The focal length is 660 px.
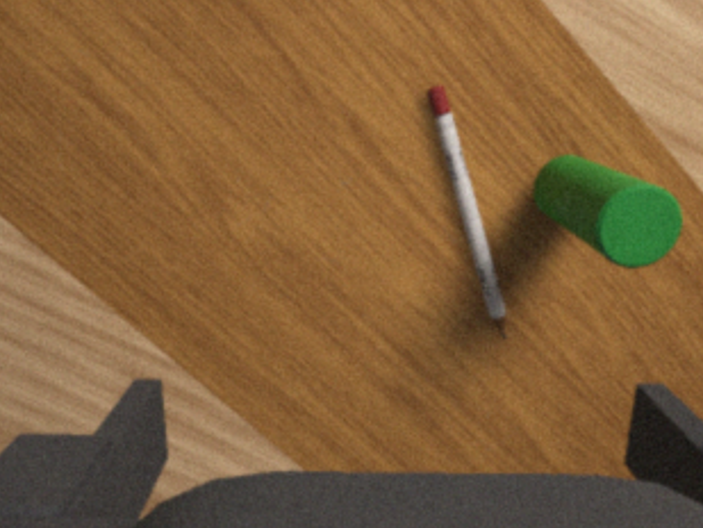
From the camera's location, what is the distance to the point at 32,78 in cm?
26.9

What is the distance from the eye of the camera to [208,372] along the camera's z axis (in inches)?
11.99

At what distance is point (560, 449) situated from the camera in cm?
31.5

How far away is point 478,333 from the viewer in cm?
29.9

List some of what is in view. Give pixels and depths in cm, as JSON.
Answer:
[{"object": "cylinder", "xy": [608, 210], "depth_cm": 20.4}, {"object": "pen", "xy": [467, 203], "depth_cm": 27.6}]

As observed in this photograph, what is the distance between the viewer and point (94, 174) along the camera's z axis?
280 millimetres

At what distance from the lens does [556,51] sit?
0.27 m
